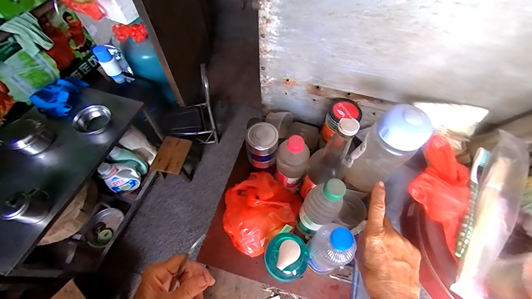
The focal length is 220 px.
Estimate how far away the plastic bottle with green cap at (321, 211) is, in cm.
40.8
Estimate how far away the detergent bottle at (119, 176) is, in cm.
129.4
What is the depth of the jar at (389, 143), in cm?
36.2
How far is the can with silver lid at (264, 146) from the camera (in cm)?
47.0
